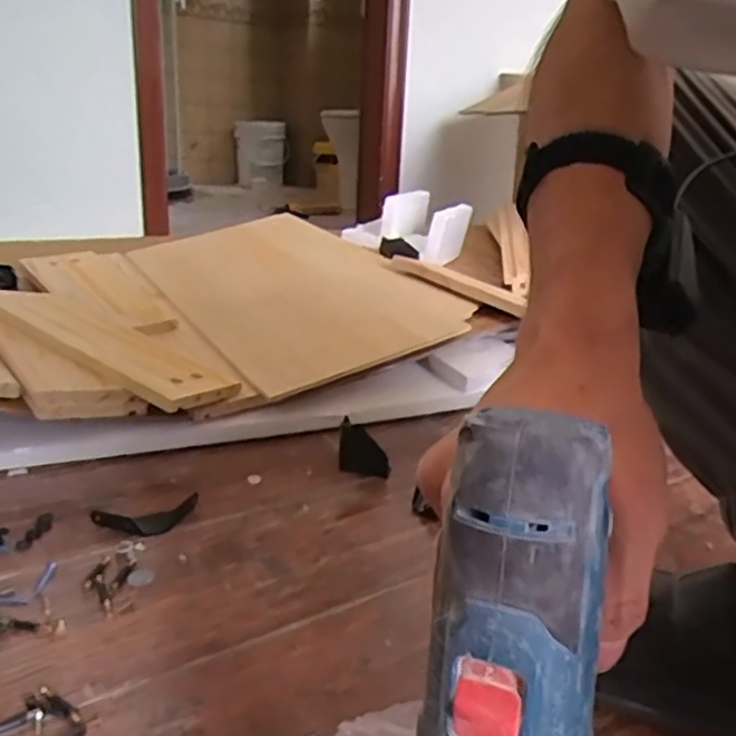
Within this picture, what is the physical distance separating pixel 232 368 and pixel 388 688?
0.432 metres

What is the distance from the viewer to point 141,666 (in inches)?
18.89

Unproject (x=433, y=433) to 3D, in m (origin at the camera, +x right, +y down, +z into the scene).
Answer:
(0.080, 0.080, 0.870)

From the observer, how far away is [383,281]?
3.507 ft

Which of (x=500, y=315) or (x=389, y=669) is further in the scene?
(x=500, y=315)

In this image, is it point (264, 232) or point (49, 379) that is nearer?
point (49, 379)

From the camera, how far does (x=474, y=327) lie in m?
0.963

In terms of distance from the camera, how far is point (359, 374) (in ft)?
2.823

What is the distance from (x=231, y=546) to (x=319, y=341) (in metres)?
0.339

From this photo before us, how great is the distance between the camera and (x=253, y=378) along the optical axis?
2.603 ft

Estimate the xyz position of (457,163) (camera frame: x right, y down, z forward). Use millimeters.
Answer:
(226, -516, 1794)

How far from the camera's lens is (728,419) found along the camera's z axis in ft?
1.461

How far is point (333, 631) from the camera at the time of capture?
520 millimetres

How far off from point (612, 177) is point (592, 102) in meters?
0.044

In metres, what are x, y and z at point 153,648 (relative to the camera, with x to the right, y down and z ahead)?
(-0.150, 0.196, 0.497)

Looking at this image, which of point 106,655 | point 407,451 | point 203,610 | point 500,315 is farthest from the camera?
point 500,315

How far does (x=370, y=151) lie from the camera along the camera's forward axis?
2.042m

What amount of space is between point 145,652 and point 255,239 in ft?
2.649

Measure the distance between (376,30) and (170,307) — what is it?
1.171m

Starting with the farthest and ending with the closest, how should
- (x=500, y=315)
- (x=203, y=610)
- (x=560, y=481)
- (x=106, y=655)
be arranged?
1. (x=500, y=315)
2. (x=203, y=610)
3. (x=106, y=655)
4. (x=560, y=481)

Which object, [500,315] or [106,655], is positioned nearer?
[106,655]

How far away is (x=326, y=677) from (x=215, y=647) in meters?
0.082

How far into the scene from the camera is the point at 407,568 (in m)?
0.597
